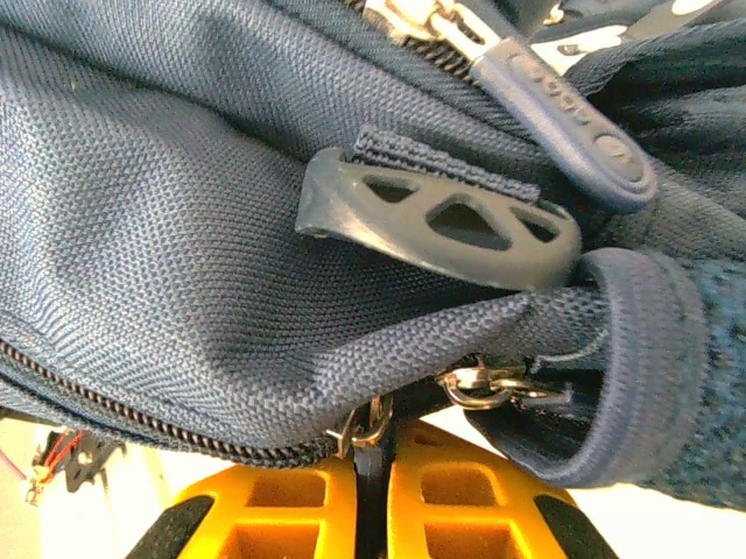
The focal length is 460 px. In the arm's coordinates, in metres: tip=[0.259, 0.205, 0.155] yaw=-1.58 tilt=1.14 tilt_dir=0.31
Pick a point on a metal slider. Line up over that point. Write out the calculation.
Metal slider: at (363, 424)
Going straight down, the gripper lands at: (379, 451)
Gap right in the picture ≈ 0.012 m (as if seen from straight overhead; perspective puts the point's pixel left of the landing spot)
Gap up in the picture ≈ -0.001 m
Picture right, in the arm's axes = (cos(yaw), sin(yaw)) = (cos(-1.58), sin(-1.58)) = (-0.009, -1.000)
Picture up, in the arm's axes = (-sin(yaw), cos(yaw)) = (1.000, -0.009)
Move = gap right × picture right + gap up × picture up = 0.012 × (-0.009, -1.000) + (-0.001) × (1.000, -0.009) = (-0.001, -0.012) m
New position = tip + move = (0.259, 0.205) + (-0.001, -0.012) = (0.258, 0.193) m
Length of the move = √((-0.001)² + (-0.012)²) = 0.012 m
Lined up before the move (within 0.02 m)? 0.012 < 0.02, so yes
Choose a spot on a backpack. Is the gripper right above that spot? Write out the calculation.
Backpack: at (175, 233)
Going straight down, the gripper lands at: (379, 451)
Gap right in the picture ≈ 0.008 m (as if seen from straight overhead; perspective puts the point's pixel left of the landing spot)
Gap up in the picture ≈ 0.015 m
Picture right, in the arm's axes = (cos(yaw), sin(yaw)) = (cos(-1.58), sin(-1.58)) = (-0.009, -1.000)
Picture up, in the arm's axes = (-sin(yaw), cos(yaw)) = (1.000, -0.009)
Move = gap right × picture right + gap up × picture up = 0.008 × (-0.009, -1.000) + 0.015 × (1.000, -0.009) = (0.015, -0.008) m
New position = tip + move = (0.259, 0.205) + (0.015, -0.008) = (0.274, 0.197) m
Length of the move = √(0.015² + (-0.008)²) = 0.017 m
Lined up (within 0.02 m)? 0.017 < 0.02, so yes
